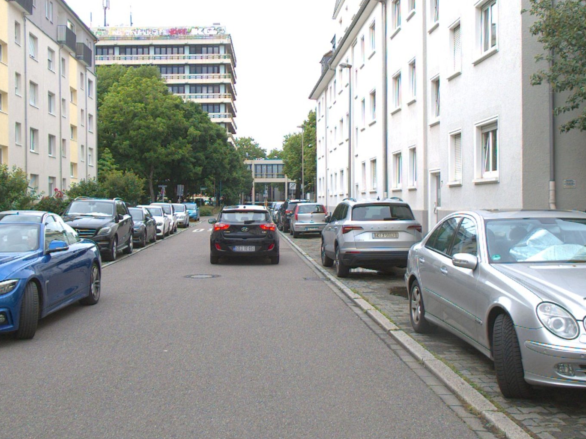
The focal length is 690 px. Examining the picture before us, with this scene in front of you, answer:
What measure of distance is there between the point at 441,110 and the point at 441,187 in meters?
2.35

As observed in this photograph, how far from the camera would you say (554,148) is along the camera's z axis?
52.1ft

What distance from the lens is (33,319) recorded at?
26.0 ft

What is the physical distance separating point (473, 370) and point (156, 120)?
69427 millimetres

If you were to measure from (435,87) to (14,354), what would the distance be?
19395 mm

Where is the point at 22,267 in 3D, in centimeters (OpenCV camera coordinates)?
(-320, 54, 802)

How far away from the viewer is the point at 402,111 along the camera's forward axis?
27.7m

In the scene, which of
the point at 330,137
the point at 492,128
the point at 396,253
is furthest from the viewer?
the point at 330,137

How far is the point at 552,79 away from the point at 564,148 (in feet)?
9.17

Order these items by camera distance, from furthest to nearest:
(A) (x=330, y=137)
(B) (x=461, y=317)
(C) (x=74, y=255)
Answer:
(A) (x=330, y=137)
(C) (x=74, y=255)
(B) (x=461, y=317)

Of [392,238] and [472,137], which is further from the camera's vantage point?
[472,137]

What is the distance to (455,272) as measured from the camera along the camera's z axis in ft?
23.1

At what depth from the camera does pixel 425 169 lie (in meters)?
24.6

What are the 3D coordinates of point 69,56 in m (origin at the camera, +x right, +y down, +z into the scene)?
(-16.63, -11.58, 50.44)

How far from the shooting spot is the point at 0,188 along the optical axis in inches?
1096

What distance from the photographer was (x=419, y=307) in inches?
339

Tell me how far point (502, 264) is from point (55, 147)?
44.8 meters

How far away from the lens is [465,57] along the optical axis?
19934 mm

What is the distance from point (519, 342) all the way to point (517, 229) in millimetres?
3283

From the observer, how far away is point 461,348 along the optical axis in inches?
289

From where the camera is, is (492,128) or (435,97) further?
(435,97)

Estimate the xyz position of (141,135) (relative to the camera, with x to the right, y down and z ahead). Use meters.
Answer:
(-16.11, -8.52, 72.46)
